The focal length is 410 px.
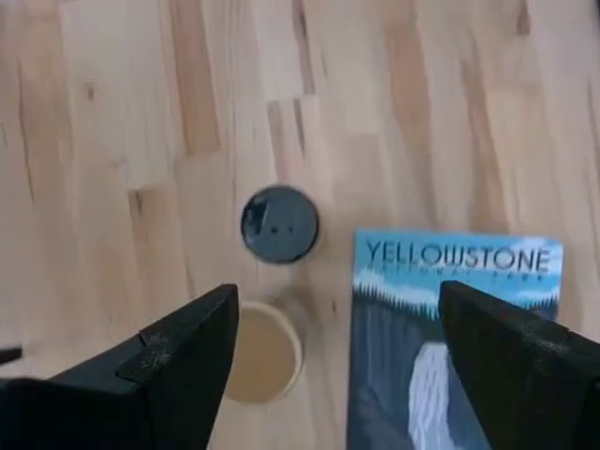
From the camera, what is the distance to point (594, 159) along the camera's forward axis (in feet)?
1.028

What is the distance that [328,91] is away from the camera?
1.108 feet

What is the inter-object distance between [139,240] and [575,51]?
1.278 feet

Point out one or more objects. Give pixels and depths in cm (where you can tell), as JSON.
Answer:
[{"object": "black-capped jar", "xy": [279, 225], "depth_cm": 22.4}, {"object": "Yellowstone card", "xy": [434, 326]}]

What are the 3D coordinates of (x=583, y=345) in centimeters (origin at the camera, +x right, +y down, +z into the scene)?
(4.8, 2.0, 6.7)

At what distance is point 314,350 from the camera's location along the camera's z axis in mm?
329

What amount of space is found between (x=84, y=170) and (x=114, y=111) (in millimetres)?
58

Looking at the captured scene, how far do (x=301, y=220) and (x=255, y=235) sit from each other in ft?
0.089

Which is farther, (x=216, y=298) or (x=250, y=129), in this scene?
(x=250, y=129)

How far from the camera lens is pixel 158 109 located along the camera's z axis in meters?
0.352

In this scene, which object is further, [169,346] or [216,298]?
[216,298]

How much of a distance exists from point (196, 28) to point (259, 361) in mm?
286

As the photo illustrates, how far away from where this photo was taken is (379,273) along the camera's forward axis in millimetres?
320

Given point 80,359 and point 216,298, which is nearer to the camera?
point 216,298

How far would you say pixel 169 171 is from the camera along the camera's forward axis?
1.144 feet

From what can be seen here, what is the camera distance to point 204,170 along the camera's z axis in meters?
0.345

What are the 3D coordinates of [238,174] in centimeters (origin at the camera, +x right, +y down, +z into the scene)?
(-5.2, -4.3, 34.2)

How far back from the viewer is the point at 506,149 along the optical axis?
321 mm
